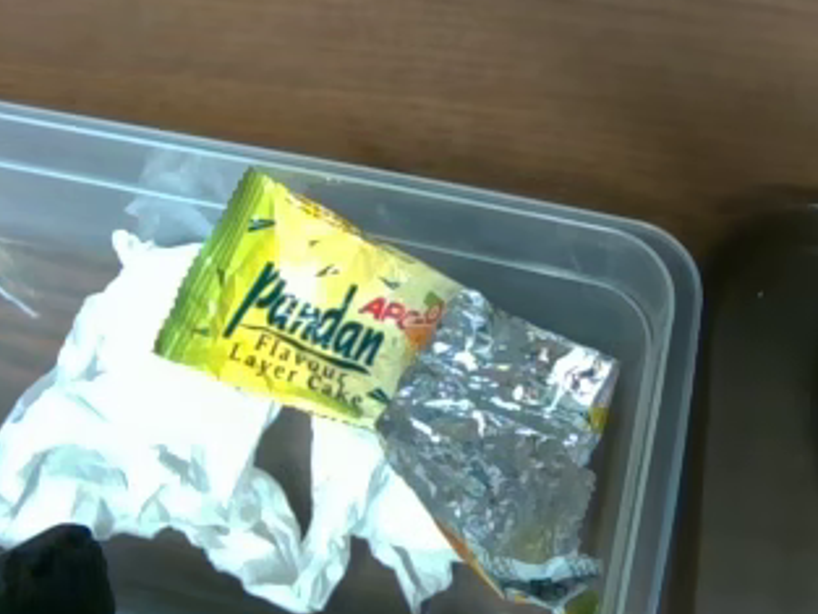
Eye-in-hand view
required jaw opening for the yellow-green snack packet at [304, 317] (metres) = 0.065
